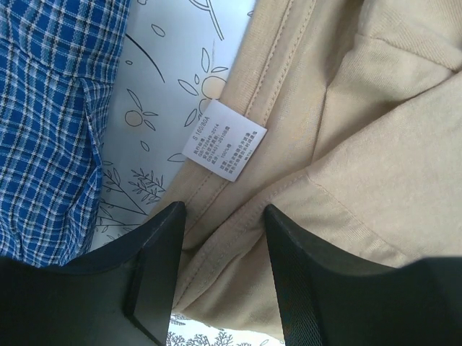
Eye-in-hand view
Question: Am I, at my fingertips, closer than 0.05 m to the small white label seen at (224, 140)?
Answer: Yes

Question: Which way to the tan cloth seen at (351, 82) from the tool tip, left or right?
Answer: Right

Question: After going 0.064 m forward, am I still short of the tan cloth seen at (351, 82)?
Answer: No

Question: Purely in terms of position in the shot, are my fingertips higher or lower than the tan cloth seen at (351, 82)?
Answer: Lower

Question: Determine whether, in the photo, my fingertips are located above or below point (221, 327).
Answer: Above

